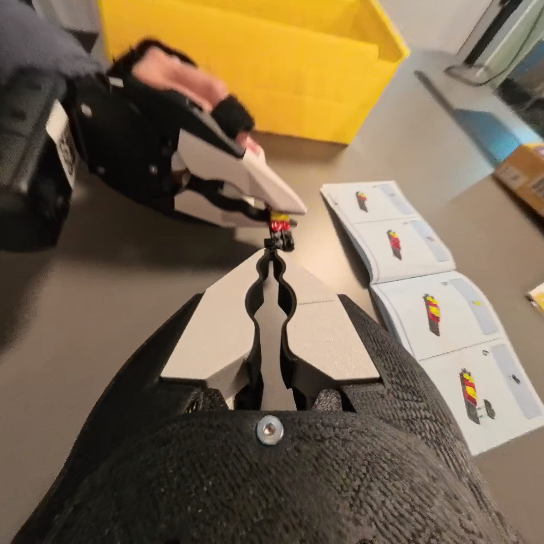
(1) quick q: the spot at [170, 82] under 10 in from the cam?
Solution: yes
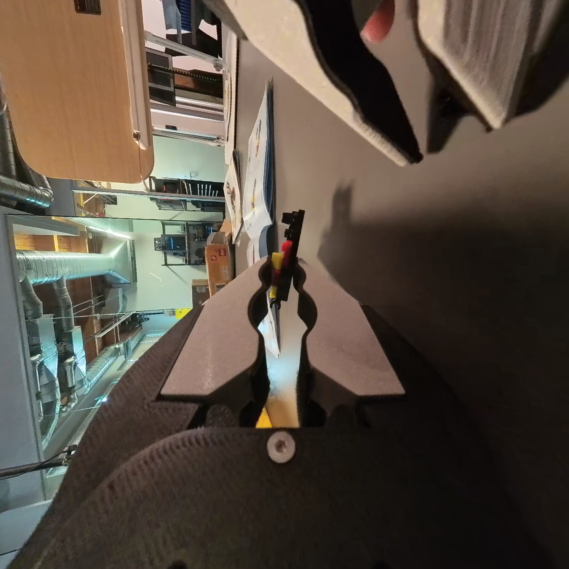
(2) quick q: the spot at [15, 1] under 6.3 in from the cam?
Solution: no
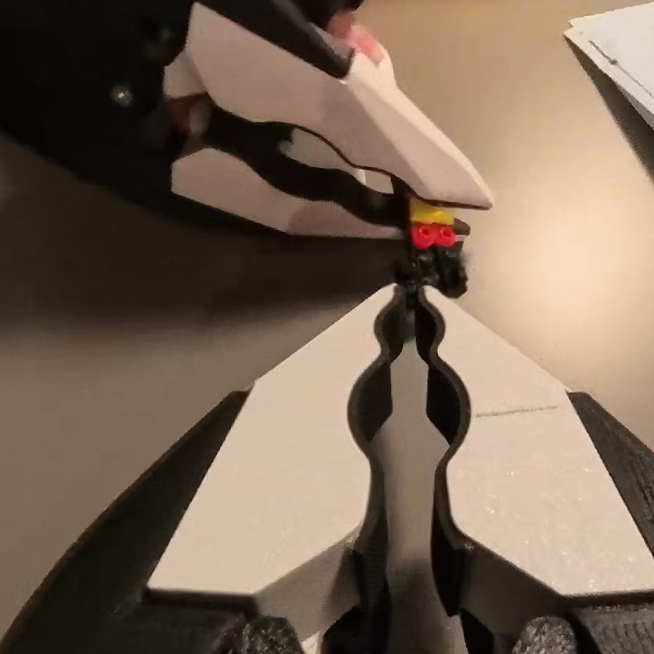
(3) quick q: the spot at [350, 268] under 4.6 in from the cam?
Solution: no
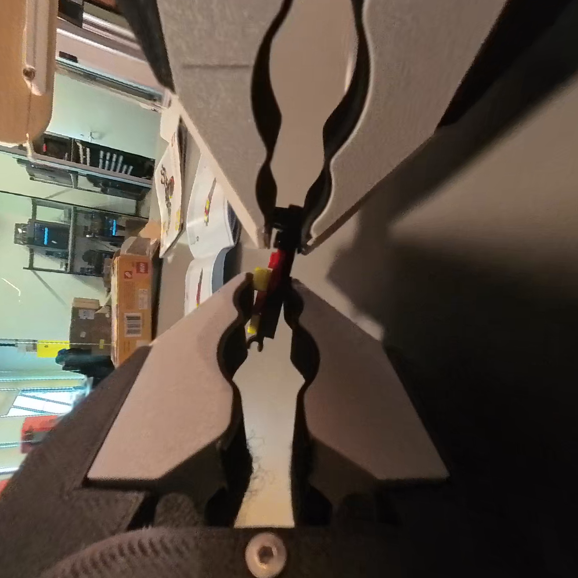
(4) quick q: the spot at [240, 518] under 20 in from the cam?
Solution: yes
